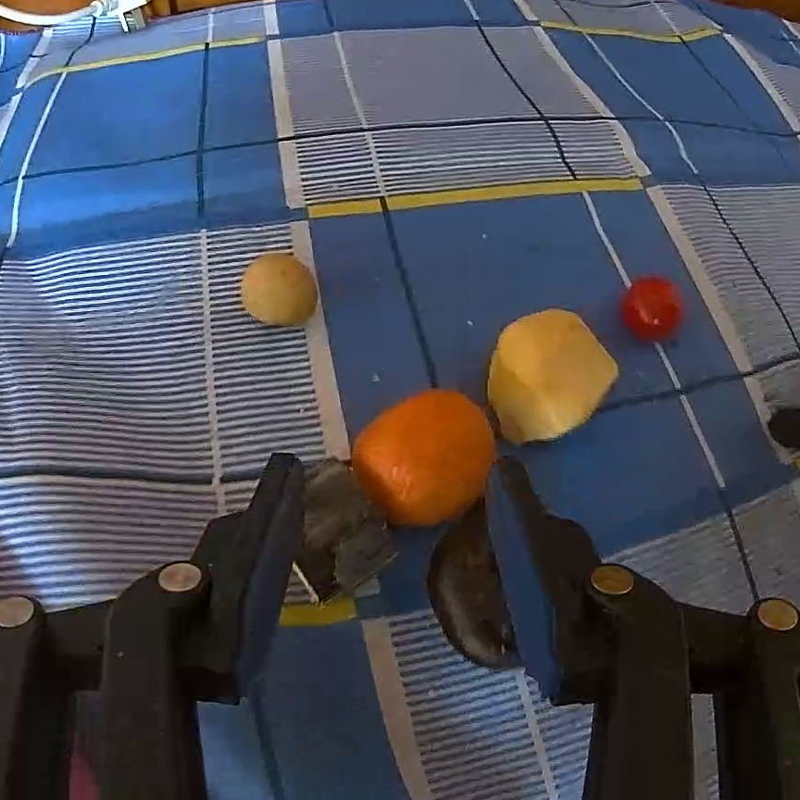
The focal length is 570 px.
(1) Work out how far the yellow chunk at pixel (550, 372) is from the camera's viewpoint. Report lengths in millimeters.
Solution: 175 millimeters
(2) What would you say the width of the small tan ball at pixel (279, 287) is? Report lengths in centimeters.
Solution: 2.8 centimeters
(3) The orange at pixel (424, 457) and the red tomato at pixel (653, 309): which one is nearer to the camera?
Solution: the orange
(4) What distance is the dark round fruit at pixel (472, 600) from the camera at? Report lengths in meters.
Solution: 0.130 meters
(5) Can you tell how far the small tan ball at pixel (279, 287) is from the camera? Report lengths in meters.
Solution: 0.196 meters
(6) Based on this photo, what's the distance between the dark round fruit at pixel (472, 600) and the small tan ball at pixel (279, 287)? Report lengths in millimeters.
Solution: 121 millimeters
